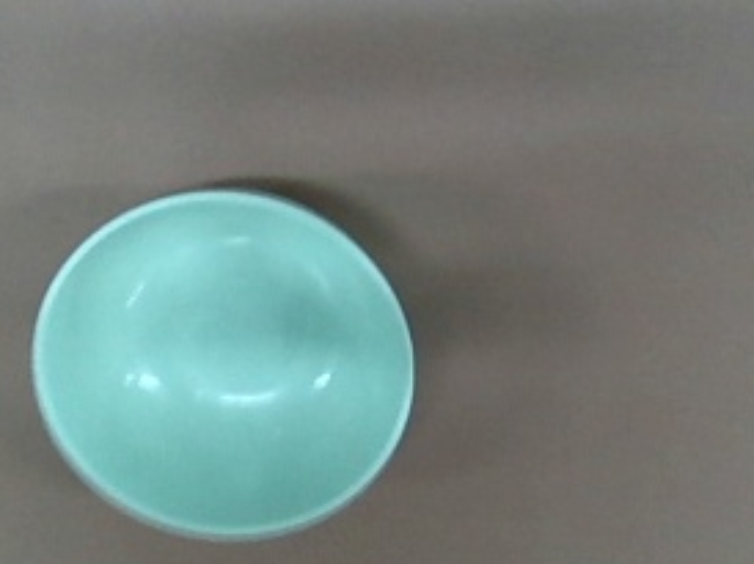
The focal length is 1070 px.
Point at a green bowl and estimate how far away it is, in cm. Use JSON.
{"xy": [221, 339], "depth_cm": 42.3}
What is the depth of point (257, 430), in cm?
42.9
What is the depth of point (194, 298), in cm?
41.6
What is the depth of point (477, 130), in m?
0.399
